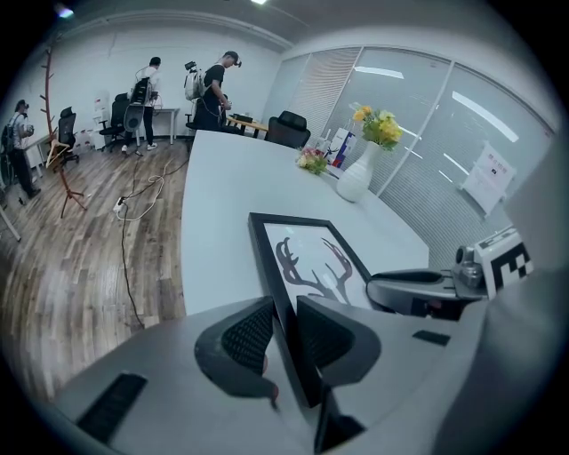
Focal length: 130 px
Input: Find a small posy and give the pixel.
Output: (x=314, y=161)
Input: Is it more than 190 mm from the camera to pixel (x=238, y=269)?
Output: no
